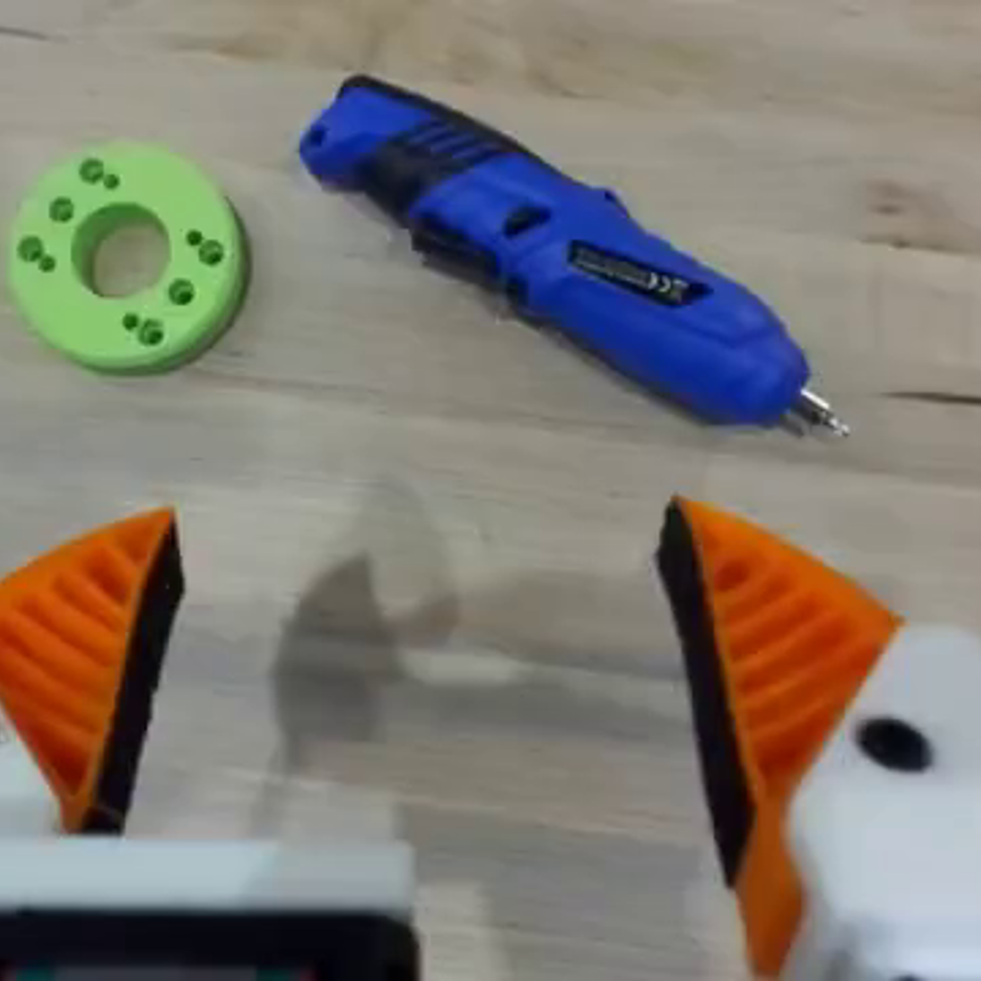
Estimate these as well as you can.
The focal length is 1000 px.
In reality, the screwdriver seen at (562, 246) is 2.0in wide.
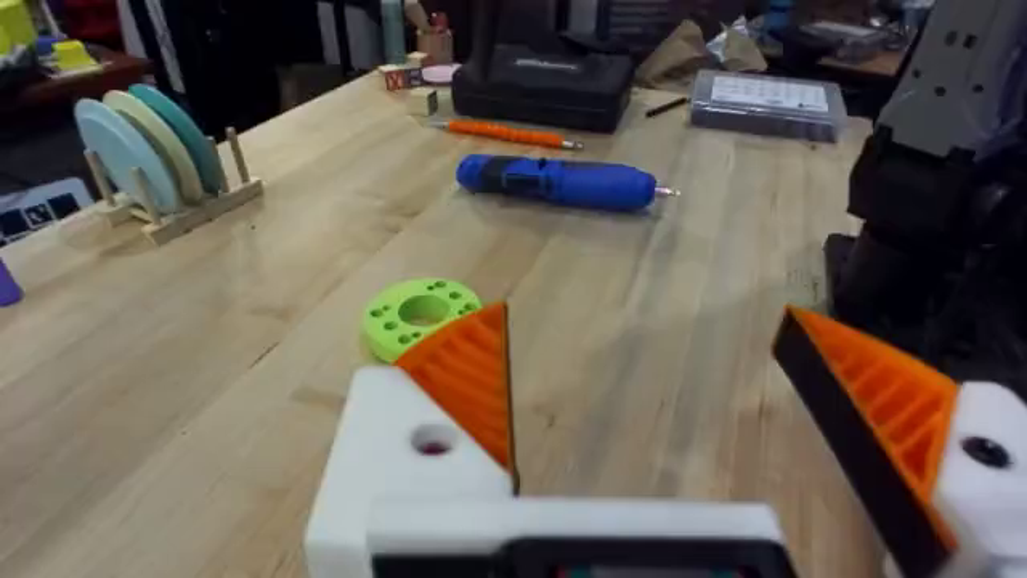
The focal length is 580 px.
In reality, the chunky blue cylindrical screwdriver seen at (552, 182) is 1.7in wide.
